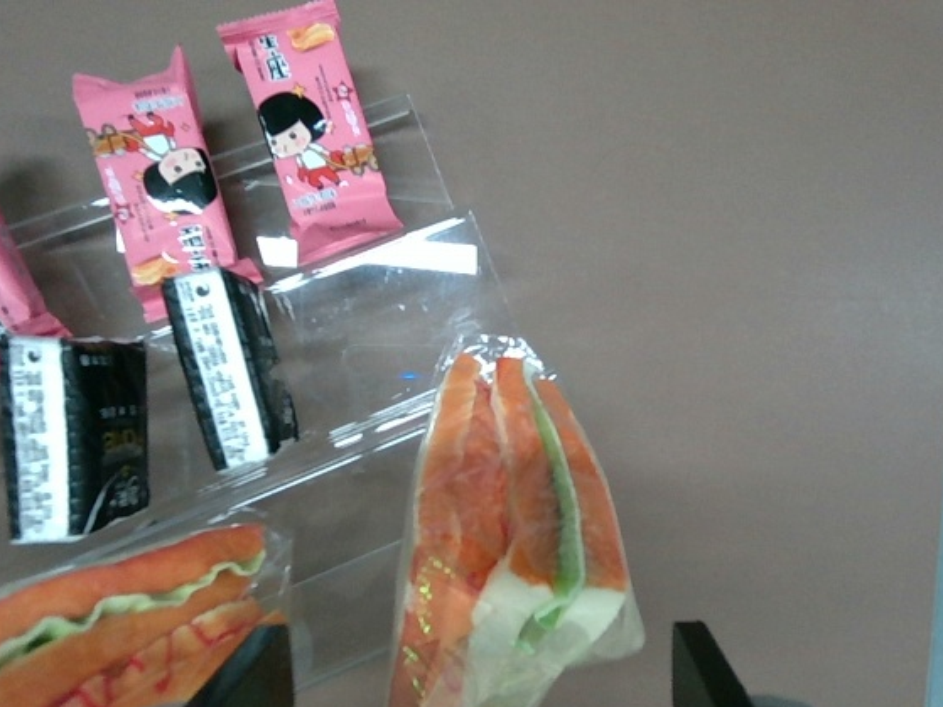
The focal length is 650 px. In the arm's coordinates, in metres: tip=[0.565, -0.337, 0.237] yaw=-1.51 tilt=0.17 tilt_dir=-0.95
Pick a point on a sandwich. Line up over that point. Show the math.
Sandwich: at (508, 559)
Spot straight below the gripper: (487, 624)
Offset right in the picture ≈ 0.004 m
Offset up in the picture ≈ 0.018 m
Picture right, in the arm's axes = (cos(yaw), sin(yaw)) = (cos(-1.51), sin(-1.51)) = (0.061, -0.998)
Picture up, in the arm's axes = (-sin(yaw), cos(yaw)) = (0.998, 0.061)
Move = offset right × picture right + offset up × picture up = 0.004 × (0.061, -0.998) + 0.018 × (0.998, 0.061) = (0.018, -0.003) m
New position = tip + move = (0.565, -0.337) + (0.018, -0.003) = (0.583, -0.340) m
Distance to move = √(0.018² + (-0.003)²) = 0.018 m
Lined up already (within 0.02 m)? 0.018 < 0.02, so yes
